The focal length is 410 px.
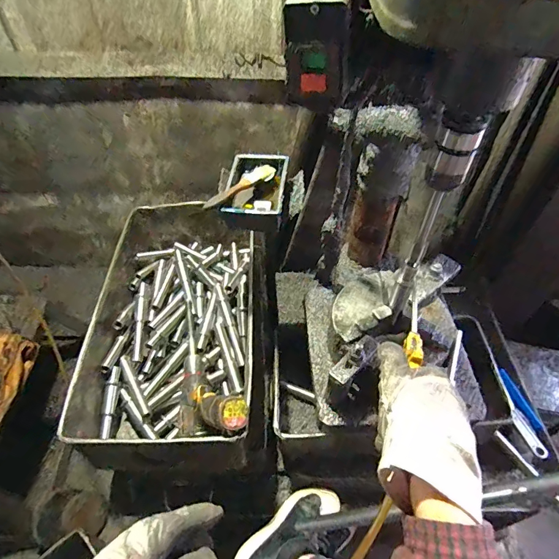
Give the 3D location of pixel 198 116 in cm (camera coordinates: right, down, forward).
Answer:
(-27.1, -55.0, 136.8)

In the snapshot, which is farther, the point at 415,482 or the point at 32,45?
the point at 32,45

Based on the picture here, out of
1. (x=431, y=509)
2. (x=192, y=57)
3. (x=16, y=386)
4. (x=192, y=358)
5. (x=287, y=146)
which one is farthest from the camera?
(x=287, y=146)

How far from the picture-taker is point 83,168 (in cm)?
152.7

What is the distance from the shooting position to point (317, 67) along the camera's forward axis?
0.381m

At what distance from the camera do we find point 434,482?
33.9cm

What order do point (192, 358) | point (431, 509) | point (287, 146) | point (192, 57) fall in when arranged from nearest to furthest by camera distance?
1. point (431, 509)
2. point (192, 358)
3. point (192, 57)
4. point (287, 146)

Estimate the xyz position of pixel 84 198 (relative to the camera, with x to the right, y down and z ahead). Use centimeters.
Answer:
(-79.1, -32.8, 165.2)

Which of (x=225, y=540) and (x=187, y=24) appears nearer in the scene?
(x=225, y=540)

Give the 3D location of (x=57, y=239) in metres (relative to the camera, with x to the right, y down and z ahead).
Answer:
(-1.012, -0.180, 1.850)

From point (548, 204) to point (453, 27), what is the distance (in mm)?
994

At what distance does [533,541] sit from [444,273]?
110.4cm

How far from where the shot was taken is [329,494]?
0.864 meters

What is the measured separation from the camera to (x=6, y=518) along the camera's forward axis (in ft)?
4.352

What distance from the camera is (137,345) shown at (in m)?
0.898

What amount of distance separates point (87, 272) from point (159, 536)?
75.09 inches

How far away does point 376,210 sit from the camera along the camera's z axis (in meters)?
0.742

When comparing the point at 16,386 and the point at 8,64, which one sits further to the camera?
the point at 8,64

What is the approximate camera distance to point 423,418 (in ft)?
1.206

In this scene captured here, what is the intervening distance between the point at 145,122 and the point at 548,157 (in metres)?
1.274

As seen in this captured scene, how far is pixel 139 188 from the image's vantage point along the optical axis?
1.600 m

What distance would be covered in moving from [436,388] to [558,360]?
1.304 metres

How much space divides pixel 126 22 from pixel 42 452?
56.21 inches
